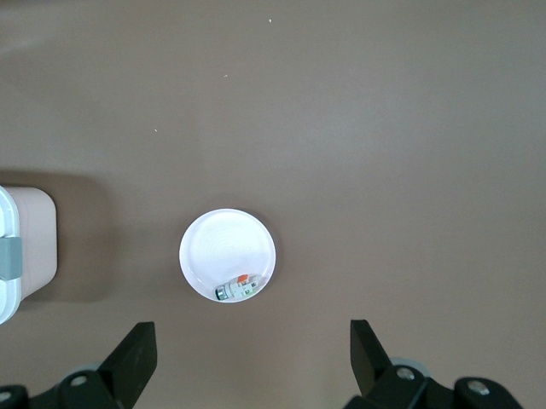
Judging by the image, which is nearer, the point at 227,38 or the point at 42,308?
the point at 227,38

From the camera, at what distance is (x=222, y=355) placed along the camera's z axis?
0.670m

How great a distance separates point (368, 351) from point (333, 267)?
1.768 feet

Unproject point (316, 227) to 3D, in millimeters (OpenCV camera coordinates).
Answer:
(81, 43, 640)

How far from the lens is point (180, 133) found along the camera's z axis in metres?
0.625

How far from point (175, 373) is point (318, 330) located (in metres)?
0.308

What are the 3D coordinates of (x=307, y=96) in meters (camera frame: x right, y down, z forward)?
(0.061, -0.204, 0.615)

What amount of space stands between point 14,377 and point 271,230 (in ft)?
2.026

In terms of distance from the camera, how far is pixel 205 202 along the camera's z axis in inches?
25.12

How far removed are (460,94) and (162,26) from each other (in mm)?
567

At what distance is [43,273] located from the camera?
23.46 inches

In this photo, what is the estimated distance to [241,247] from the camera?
641mm

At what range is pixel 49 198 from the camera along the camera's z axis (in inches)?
24.56

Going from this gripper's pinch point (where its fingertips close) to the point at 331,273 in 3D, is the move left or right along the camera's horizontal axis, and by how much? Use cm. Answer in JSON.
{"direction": "right", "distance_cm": 12.2}

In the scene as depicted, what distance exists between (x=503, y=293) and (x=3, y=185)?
3.304ft

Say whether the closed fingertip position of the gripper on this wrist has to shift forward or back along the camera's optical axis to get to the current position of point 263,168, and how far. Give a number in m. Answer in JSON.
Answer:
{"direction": "forward", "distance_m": 0.466}

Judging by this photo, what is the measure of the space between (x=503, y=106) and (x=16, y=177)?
0.942m

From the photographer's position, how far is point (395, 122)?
61.8 cm

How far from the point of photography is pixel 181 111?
62.0 centimetres

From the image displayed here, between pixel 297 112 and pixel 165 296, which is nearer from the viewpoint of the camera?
pixel 297 112

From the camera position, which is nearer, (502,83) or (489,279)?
(502,83)

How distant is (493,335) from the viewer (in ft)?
2.160

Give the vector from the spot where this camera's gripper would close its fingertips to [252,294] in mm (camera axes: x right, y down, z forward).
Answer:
(-33, 109, 466)

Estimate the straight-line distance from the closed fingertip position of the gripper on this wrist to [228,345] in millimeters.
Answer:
557

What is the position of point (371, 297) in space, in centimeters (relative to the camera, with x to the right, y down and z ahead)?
(19.2, 18.3, 65.3)
